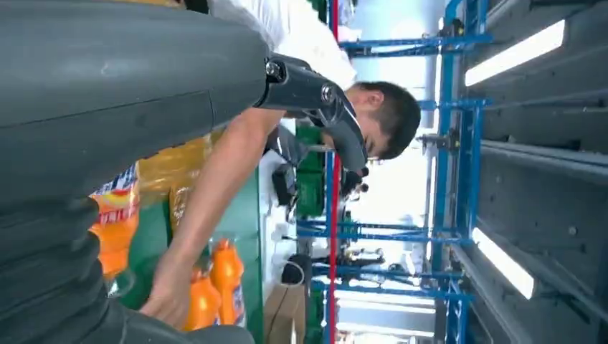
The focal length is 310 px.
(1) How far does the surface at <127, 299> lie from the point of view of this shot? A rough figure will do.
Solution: 430 mm.
